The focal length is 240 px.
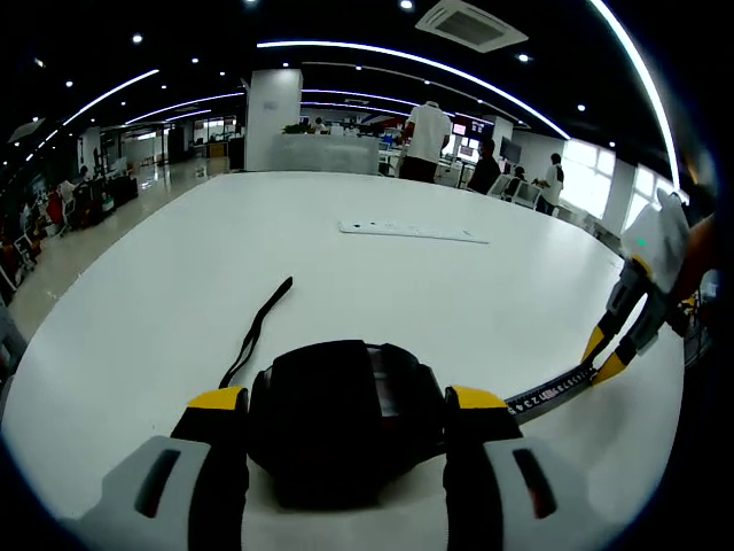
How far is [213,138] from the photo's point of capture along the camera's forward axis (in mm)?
4280

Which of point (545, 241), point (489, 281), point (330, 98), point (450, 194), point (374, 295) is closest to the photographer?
point (374, 295)

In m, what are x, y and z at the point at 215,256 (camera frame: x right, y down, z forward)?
(-0.185, -0.029, 0.279)

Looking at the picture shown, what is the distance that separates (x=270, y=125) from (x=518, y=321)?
215.01 inches

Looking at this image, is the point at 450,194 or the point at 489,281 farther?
the point at 450,194

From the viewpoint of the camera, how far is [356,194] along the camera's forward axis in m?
0.605

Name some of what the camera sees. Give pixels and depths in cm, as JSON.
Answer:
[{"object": "black tape measure case", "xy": [343, 442], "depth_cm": 6.8}]

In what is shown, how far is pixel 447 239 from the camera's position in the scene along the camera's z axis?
1.350 ft

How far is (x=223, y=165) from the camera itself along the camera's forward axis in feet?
13.886

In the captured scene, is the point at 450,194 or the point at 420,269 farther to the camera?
the point at 450,194

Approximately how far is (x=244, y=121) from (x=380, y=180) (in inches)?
200.48

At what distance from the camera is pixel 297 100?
4027mm

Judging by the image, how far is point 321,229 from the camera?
0.383 m

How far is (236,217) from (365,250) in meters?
0.256

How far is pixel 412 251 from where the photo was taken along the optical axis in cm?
34.7

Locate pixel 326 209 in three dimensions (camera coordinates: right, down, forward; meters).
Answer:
(-0.059, -0.139, 0.470)

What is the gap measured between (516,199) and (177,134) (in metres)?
6.961

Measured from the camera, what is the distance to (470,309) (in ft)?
0.797
